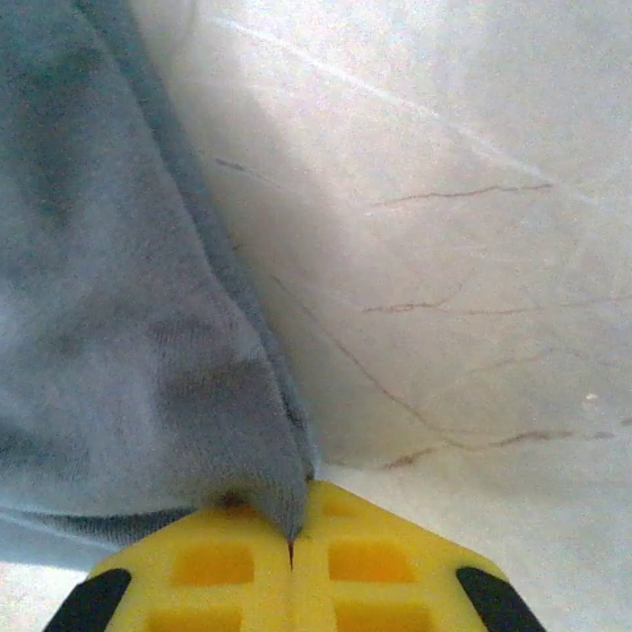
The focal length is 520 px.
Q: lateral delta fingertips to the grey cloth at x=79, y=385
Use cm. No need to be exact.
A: Left by 4 cm
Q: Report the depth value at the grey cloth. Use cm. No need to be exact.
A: About 10 cm
